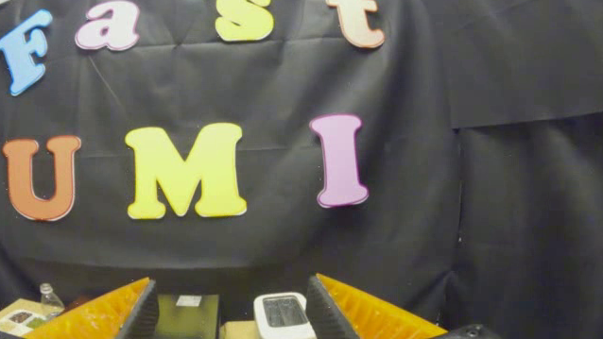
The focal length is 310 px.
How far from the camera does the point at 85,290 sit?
27.86 inches

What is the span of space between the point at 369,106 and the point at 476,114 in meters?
0.38

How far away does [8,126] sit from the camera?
631mm

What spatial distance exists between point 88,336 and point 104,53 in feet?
3.34

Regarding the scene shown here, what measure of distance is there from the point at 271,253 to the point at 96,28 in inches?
40.32

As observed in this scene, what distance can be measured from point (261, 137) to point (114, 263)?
2.065 ft

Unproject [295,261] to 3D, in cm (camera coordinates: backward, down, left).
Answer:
(-88.2, 31.1, 0.8)

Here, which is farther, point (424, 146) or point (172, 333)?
point (424, 146)

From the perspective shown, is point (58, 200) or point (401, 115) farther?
point (401, 115)

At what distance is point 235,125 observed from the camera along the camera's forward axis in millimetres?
866

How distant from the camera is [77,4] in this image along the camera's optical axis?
727mm

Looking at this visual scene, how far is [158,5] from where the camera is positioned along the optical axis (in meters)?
0.81

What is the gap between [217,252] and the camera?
2.737 ft

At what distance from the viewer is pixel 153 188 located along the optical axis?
0.81m

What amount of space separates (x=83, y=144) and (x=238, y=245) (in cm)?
59.5

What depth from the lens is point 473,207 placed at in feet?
2.96

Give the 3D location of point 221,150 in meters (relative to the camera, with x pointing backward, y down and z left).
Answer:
(-0.857, -0.062, 0.230)

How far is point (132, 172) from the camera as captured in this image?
2.600 ft

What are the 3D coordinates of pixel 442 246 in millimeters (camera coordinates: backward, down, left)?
(-966, 302, -519)

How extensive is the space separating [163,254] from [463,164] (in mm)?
1033
